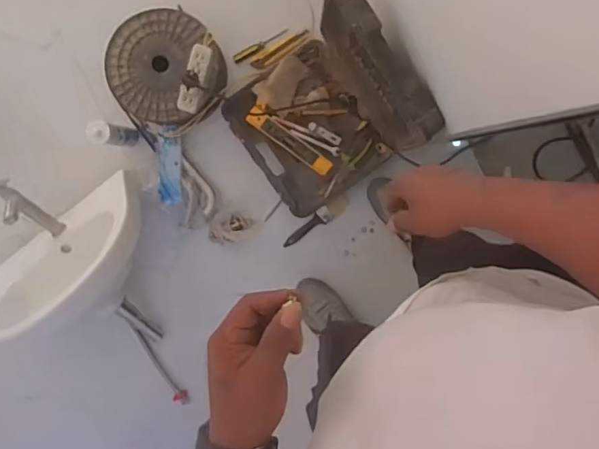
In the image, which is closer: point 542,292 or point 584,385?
point 584,385

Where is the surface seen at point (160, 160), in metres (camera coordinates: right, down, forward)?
(-0.339, -0.157, 1.306)

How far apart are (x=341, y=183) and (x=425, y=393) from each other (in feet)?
3.202

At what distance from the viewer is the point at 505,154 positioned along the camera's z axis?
4.532 feet

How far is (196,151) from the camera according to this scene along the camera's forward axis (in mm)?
1312

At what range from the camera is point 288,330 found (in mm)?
426

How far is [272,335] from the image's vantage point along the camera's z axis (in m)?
0.425

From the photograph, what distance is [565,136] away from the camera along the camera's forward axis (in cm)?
134.5

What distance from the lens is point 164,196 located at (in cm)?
130.5

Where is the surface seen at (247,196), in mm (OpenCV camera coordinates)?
(-128, -70, 1323)

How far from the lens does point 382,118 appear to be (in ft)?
4.176

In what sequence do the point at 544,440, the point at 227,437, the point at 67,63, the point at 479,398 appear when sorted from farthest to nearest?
the point at 67,63 > the point at 227,437 > the point at 479,398 > the point at 544,440

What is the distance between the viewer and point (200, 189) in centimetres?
132.3

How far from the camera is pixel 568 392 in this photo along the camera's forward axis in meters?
0.260

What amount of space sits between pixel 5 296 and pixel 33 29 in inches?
26.11

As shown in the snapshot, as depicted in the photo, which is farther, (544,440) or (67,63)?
(67,63)

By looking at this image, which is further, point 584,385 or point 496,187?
point 496,187

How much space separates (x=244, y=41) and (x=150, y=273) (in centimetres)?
64.7

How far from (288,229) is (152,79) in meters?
0.480

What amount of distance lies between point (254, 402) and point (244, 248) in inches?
37.17

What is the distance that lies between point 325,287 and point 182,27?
0.699m

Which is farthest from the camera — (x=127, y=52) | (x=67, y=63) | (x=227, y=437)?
(x=67, y=63)

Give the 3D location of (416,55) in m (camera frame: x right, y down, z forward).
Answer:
(0.216, -0.312, 0.972)
